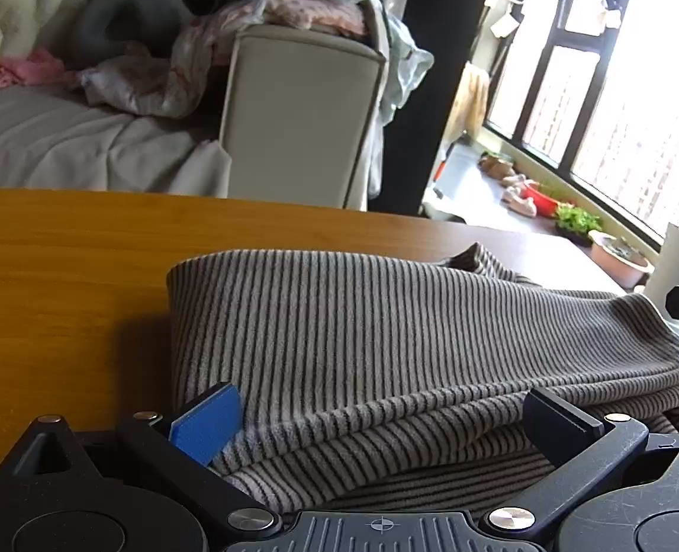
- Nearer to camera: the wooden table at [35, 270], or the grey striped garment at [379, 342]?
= grey striped garment
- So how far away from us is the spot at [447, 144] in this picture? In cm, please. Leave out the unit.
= 158.9
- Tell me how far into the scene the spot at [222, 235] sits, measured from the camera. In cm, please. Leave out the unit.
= 29.1
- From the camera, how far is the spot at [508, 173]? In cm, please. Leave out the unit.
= 280.7
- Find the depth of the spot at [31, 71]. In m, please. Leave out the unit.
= 0.836
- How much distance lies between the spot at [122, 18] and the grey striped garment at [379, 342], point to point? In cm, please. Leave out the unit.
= 122.0
